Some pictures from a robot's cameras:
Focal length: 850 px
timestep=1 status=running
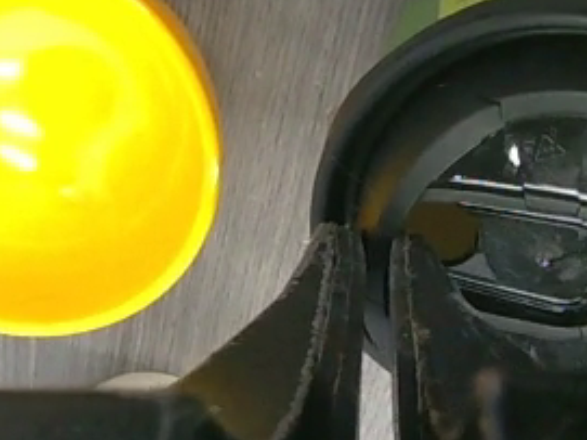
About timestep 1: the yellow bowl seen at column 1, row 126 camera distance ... 26.1 centimeters
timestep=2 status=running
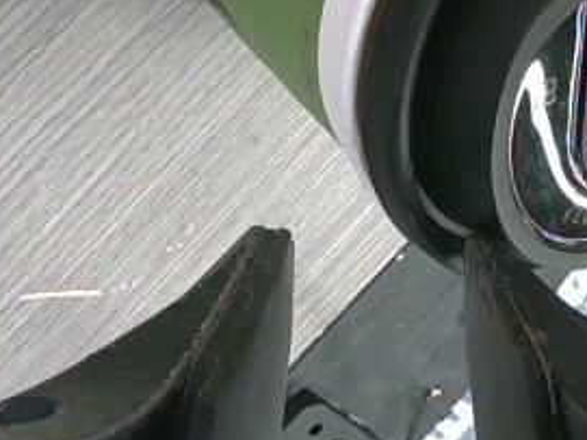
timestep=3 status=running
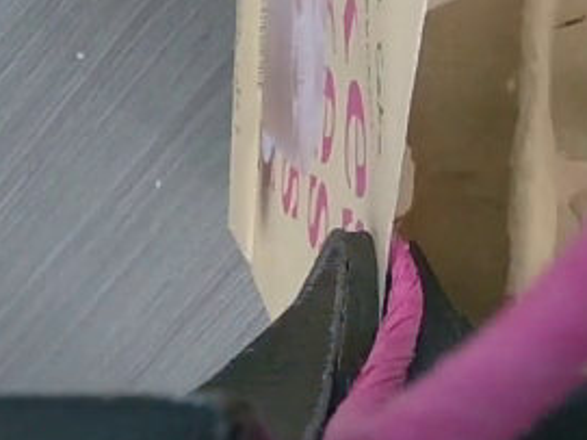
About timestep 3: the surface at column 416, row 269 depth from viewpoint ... 11.9 centimeters
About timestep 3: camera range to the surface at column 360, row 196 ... 13.4 centimeters
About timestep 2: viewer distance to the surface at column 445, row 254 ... 15.0 centimeters
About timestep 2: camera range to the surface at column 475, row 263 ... 12.5 centimeters
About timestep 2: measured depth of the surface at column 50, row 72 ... 23.0 centimeters
